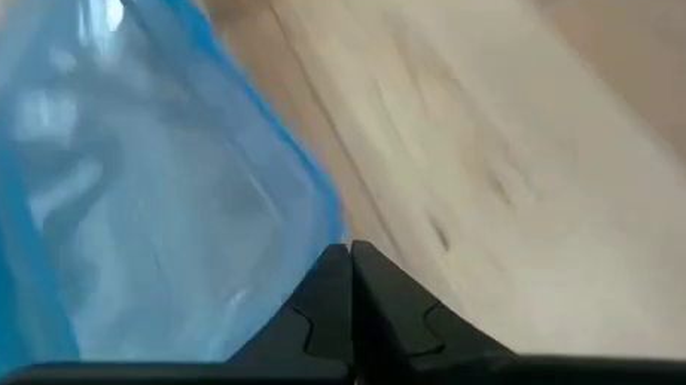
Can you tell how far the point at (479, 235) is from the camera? 18.4cm.
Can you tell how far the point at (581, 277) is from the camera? 17.1cm.
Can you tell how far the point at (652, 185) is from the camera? 17.7cm.
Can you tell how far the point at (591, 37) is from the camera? 20.5cm.
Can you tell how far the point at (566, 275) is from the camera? 17.2cm.
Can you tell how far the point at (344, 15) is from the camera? 24.3cm.
